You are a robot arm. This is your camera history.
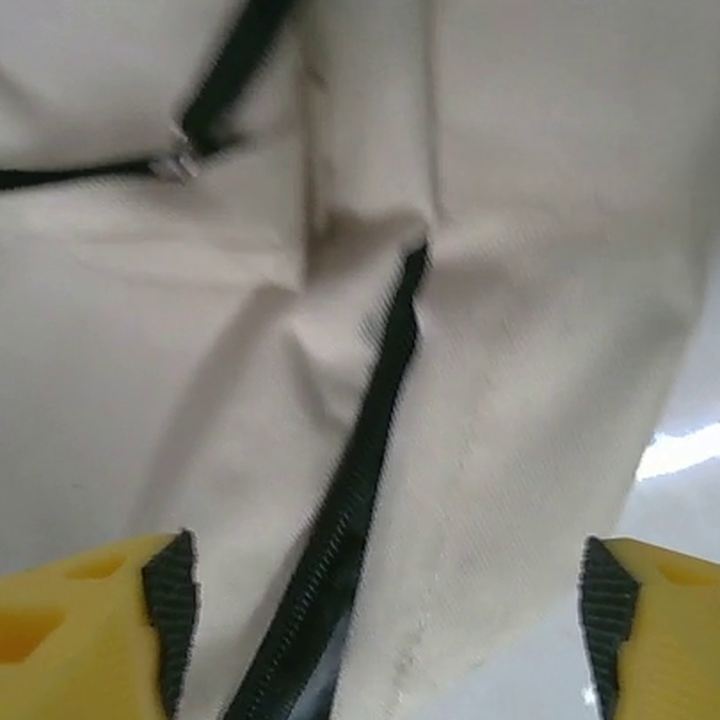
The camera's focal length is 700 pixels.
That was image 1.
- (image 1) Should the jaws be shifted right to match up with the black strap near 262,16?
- nope
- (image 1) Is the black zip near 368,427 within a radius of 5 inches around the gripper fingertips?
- yep
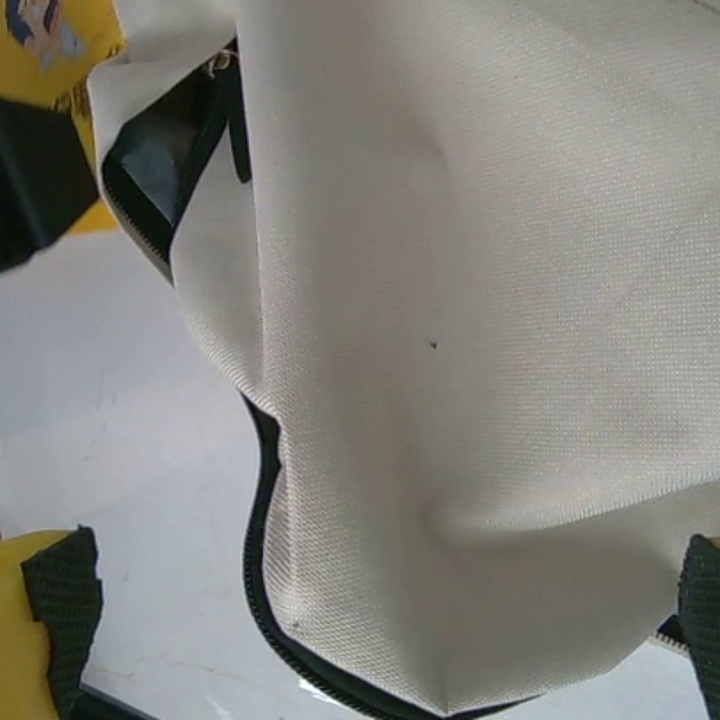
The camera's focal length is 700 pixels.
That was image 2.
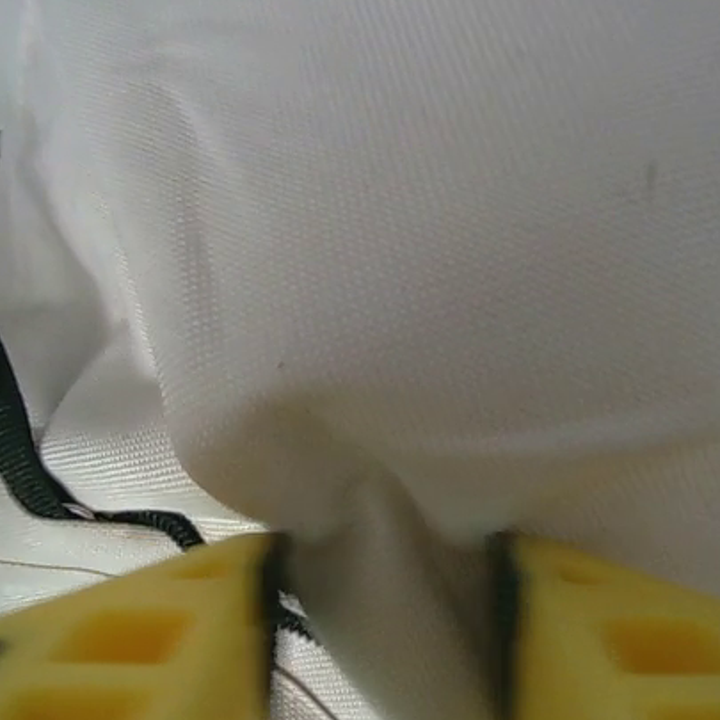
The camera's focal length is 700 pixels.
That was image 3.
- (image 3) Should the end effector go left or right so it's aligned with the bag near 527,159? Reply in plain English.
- With respect to the fingers, the bag near 527,159 is located on the right.
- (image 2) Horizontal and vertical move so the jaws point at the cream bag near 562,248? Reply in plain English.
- The lateral and vertical move bringing the gripper in line with the cream bag near 562,248 is 1.7 inches right and 0.4 inches up.
